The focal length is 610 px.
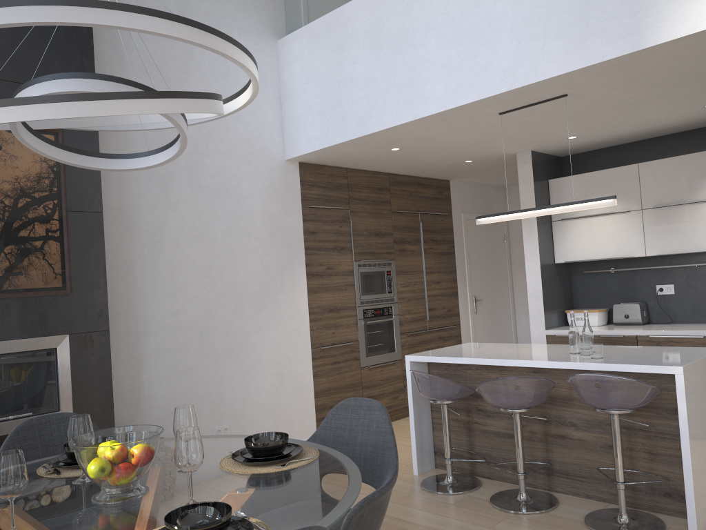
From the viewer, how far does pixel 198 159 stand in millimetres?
4692

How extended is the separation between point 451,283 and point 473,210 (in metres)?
1.00

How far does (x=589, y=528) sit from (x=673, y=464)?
0.59 m

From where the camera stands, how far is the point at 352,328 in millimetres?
5723

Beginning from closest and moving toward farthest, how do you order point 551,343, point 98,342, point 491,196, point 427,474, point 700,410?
1. point 700,410
2. point 98,342
3. point 427,474
4. point 551,343
5. point 491,196

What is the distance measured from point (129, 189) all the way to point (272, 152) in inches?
53.1

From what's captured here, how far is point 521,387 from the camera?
3.53 metres

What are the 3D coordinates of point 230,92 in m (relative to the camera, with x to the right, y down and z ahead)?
(-0.99, -1.40, 4.95)

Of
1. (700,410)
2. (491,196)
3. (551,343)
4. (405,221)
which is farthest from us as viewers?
(491,196)

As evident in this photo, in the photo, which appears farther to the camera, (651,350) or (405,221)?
(405,221)

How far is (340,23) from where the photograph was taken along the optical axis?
477 centimetres

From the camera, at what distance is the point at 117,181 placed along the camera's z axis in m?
4.22

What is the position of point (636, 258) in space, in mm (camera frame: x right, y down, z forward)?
(2580, -60, 5559)

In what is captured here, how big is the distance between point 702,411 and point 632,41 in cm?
200

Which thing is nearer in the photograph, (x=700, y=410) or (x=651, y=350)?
(x=700, y=410)

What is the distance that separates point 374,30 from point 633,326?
3.35 metres

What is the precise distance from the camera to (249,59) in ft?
6.13

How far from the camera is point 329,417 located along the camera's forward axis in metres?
2.68

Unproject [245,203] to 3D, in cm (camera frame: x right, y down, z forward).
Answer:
(-87, -50, 497)

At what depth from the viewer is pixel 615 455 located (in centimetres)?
327

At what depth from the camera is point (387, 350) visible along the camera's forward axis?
9300mm

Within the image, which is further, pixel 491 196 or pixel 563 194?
pixel 491 196

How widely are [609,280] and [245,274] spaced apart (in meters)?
3.38
